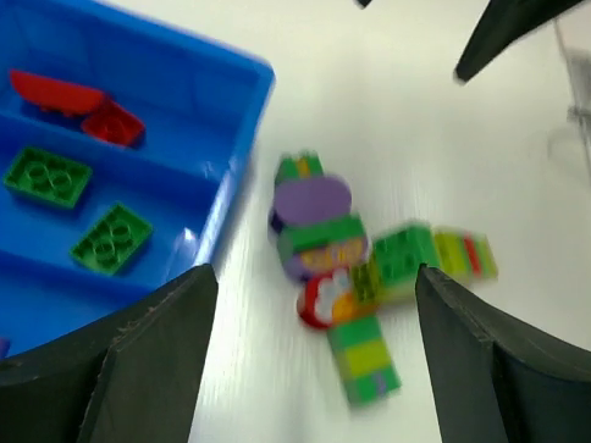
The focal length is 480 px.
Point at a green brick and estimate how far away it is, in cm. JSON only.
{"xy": [54, 180], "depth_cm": 33.2}
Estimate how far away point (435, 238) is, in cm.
31.8
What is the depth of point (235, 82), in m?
0.354
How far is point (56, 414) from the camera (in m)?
0.066
